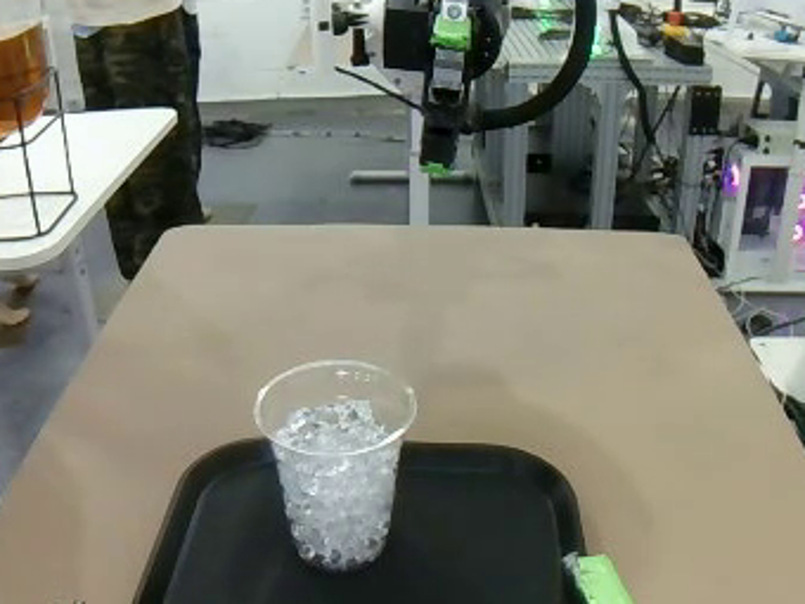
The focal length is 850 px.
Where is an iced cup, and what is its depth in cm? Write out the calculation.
Pixel: (332, 418)
Endpoints: (336, 361), (336, 569)
Span in pixels = 569 - 361 = 208 px
Real span ≈ 12.7 cm
Depth = focal length × real span / span in pixels = 850 × 12.7 / 208 = 51.9 cm
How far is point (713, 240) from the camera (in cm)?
257.3
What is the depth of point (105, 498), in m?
0.577
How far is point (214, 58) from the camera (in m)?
4.251
